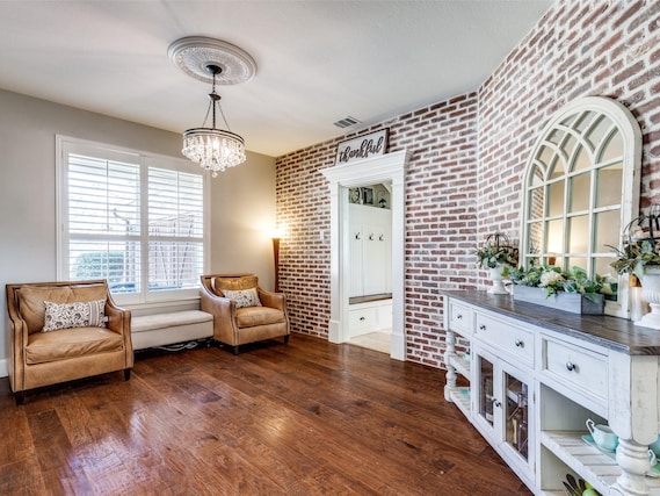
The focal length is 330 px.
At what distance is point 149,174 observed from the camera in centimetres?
417

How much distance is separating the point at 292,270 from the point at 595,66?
4.16m

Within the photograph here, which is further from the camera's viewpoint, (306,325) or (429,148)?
(306,325)

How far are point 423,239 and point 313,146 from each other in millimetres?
2244

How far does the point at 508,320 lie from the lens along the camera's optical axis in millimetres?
1810

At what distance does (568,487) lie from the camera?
4.94 feet

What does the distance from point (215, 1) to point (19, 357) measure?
3006mm

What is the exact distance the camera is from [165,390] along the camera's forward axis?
2.91m

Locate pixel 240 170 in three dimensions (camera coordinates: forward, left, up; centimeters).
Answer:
(501, 134, 117)

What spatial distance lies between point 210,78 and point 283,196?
251 centimetres

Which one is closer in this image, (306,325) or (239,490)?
(239,490)

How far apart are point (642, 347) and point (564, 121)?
1.47 m

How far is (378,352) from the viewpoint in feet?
13.1

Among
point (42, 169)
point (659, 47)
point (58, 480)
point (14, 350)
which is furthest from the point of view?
point (42, 169)

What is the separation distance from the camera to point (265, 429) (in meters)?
2.27

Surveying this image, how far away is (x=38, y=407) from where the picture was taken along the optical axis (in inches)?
103

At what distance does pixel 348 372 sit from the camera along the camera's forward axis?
3346 millimetres

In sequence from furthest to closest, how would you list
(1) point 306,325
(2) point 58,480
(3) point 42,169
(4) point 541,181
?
(1) point 306,325
(3) point 42,169
(4) point 541,181
(2) point 58,480

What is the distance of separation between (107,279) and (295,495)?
3360mm

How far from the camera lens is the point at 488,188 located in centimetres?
297

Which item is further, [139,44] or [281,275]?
[281,275]

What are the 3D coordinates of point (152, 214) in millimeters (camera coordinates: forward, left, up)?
(4193, 2231, 424)

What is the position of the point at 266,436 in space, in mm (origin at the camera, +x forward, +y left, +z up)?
(2180, 417, -1233)
